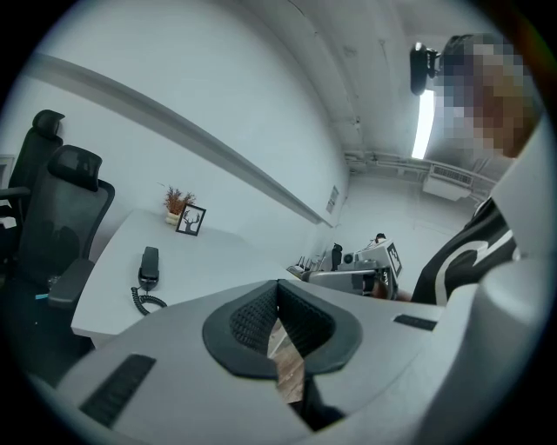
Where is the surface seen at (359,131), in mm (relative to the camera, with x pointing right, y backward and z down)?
(1383, -1726, -1494)

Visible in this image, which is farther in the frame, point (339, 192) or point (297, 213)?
point (339, 192)

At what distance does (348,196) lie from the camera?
10.482ft

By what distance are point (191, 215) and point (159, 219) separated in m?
0.276

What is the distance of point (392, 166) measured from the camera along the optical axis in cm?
217.1

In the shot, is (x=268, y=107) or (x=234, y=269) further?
(x=268, y=107)

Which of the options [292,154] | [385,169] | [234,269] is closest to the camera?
[234,269]

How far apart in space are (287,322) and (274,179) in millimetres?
1408

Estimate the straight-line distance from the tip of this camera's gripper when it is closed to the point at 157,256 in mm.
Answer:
501

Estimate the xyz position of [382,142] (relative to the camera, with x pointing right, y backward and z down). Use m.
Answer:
(1.959, -1.828, -1.467)

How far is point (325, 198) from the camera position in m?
2.415

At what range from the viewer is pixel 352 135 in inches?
79.14

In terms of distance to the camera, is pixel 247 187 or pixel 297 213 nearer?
pixel 247 187

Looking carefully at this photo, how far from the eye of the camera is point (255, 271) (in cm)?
74.2

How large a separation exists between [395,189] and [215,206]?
3.702 meters

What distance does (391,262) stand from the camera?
5.88 inches

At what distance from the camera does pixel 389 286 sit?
0.455ft

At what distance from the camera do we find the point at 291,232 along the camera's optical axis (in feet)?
7.121

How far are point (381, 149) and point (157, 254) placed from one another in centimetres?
334.0

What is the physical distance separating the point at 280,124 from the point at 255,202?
2.993 ft

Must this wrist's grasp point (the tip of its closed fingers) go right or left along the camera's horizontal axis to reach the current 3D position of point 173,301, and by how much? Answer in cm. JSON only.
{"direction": "left", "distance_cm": 29.9}

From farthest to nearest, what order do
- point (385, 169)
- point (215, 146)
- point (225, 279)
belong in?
point (385, 169) → point (215, 146) → point (225, 279)

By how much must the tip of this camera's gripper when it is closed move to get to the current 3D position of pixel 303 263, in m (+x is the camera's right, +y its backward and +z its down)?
(0.542, -2.540, 0.858)

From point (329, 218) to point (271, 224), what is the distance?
1594 millimetres

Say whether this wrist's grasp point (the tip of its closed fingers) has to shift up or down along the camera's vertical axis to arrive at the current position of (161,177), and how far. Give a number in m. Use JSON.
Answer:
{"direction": "up", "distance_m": 0.378}

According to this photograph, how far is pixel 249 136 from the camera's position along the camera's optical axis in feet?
3.418

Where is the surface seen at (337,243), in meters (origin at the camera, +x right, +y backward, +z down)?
(1.512, -3.101, 0.585)
